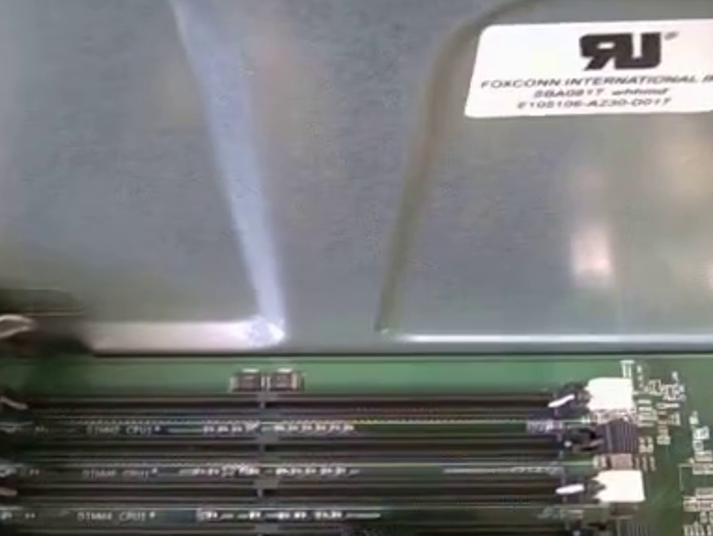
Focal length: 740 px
What's the camera depth reading for the spot at pixel column 92, row 94? In cm, please.
8.9 cm
Estimate, in the real 3D scene, the distance from the spot at pixel column 415, row 99 to the spot at pixel column 56, row 254. In cm, please.
8.0 cm
Could you work out the distance between the spot at pixel column 140, row 523 and the spot at pixel column 251, row 124? In cm, please.
11.3 cm
Between the spot at pixel column 251, row 124 and the spot at pixel column 191, row 465, what's closest to the camera?
the spot at pixel column 251, row 124
Say the depth of the spot at pixel column 415, row 99. In cm, please.
8.6 cm
Between the spot at pixel column 56, row 254 and the spot at pixel column 64, row 381, what's closest to the camera?
the spot at pixel column 56, row 254
